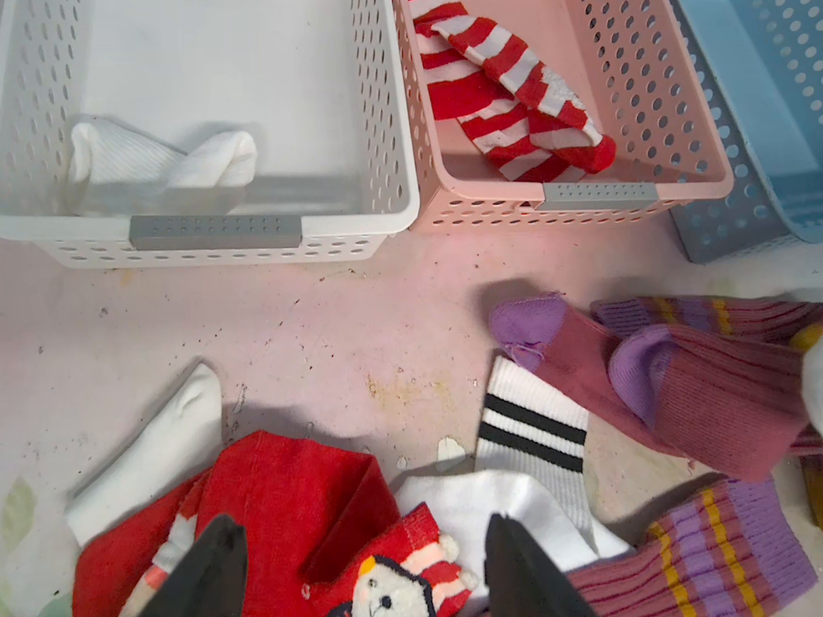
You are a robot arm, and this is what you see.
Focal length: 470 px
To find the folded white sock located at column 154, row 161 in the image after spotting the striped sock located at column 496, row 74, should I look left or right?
left

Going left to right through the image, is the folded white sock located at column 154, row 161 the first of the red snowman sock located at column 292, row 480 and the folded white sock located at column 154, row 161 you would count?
yes

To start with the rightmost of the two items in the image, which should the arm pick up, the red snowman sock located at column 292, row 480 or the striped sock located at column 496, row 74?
the striped sock

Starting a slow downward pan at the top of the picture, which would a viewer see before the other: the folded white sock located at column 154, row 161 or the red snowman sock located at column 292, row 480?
the folded white sock

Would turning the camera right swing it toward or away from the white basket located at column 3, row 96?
away from

